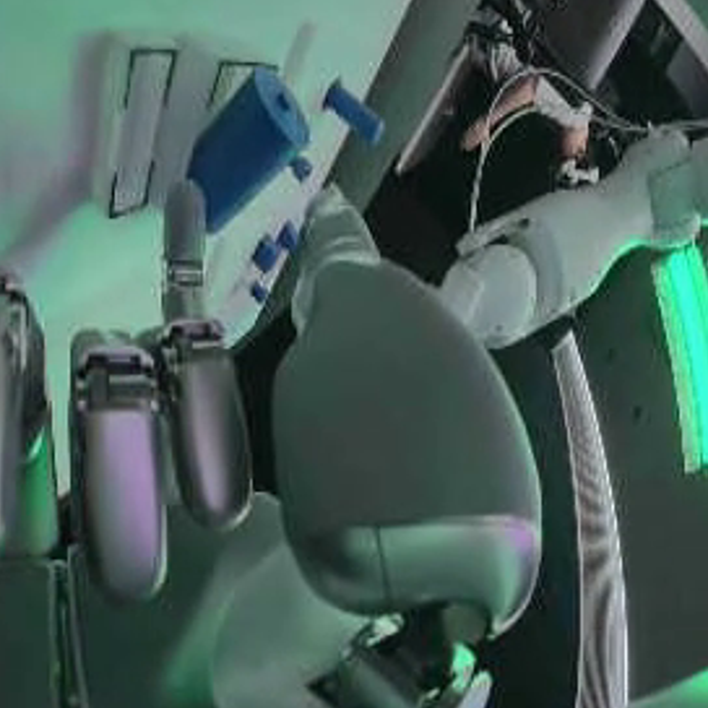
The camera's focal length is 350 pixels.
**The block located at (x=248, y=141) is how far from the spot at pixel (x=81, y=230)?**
74 mm

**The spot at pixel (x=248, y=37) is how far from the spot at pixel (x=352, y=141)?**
252 mm

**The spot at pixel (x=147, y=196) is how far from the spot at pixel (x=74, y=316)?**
65 mm

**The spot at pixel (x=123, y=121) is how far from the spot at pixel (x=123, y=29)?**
24 mm

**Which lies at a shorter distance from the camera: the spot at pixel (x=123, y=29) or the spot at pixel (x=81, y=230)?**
The spot at pixel (x=123, y=29)

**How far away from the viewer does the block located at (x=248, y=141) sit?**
108 mm

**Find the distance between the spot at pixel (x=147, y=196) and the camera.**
113 mm

